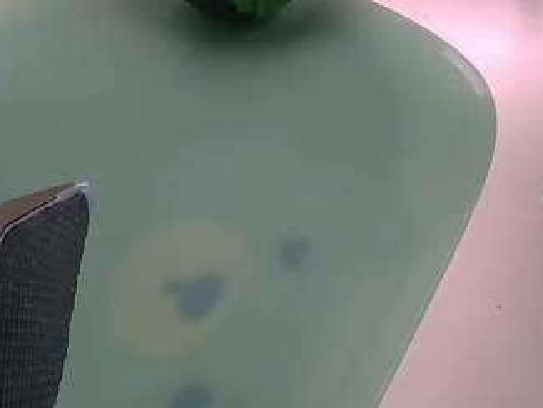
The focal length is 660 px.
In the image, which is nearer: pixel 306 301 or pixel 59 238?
pixel 59 238

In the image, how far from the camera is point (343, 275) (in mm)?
197

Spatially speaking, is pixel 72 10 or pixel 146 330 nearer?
pixel 146 330

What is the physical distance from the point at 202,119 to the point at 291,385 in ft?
0.328

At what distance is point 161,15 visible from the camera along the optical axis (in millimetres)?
268

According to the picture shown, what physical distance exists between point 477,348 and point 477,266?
0.092ft

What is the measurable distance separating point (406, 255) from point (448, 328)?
25mm

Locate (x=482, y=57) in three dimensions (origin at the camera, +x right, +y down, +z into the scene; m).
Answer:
(0.087, -0.061, 0.271)

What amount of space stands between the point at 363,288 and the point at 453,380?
0.035 meters

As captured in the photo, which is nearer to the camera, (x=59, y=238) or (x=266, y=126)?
(x=59, y=238)

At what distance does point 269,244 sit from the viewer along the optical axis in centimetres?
20.1

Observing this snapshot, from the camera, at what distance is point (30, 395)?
0.257 feet

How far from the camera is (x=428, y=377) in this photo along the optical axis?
181 millimetres

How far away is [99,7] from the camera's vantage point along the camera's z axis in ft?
0.881

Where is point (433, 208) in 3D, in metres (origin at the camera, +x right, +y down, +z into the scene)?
(0.053, 0.001, 0.216)

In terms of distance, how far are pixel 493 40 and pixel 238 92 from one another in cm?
11.7

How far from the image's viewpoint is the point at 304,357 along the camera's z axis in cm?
18.0

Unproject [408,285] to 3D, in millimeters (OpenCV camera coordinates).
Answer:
(40, 24, 197)

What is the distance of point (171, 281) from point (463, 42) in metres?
0.166

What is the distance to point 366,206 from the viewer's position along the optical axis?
0.214 m

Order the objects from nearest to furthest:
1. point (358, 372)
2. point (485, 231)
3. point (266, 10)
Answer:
point (358, 372)
point (485, 231)
point (266, 10)

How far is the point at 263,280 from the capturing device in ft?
0.635

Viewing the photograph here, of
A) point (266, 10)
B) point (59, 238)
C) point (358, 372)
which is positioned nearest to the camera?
point (59, 238)
